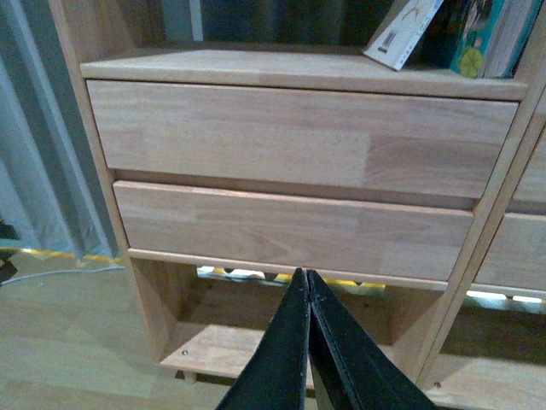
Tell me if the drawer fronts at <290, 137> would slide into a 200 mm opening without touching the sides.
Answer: yep
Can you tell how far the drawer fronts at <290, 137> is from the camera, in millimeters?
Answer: 450 mm, roughly.
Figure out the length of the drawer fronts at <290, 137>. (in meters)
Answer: Maybe 0.539 m.
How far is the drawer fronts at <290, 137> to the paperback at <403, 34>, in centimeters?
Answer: About 20.0 cm.
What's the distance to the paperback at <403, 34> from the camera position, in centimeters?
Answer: The camera is 44.4 cm from the paperback at <403, 34>.
